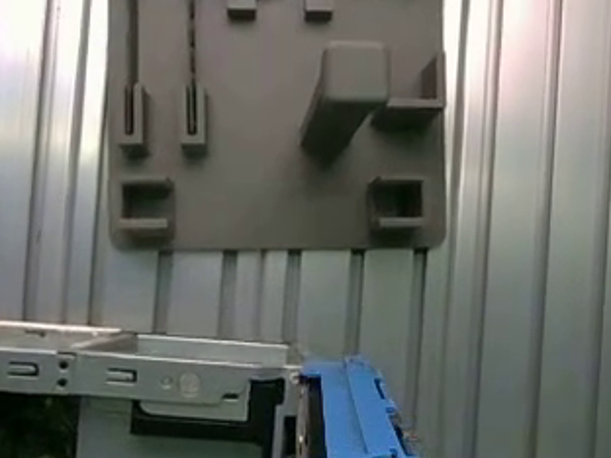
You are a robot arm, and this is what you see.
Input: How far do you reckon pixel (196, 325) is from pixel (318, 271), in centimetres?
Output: 8.2 centimeters.
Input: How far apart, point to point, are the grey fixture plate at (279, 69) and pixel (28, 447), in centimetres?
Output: 27.1 centimeters.
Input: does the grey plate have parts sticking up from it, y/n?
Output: Yes, it does.
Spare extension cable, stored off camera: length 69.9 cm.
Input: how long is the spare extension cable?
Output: 69.9 cm
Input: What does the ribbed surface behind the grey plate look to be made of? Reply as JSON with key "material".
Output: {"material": "metal"}
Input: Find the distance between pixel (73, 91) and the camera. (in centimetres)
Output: 48.7 centimeters.
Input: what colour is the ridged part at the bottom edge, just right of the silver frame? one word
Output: Blue
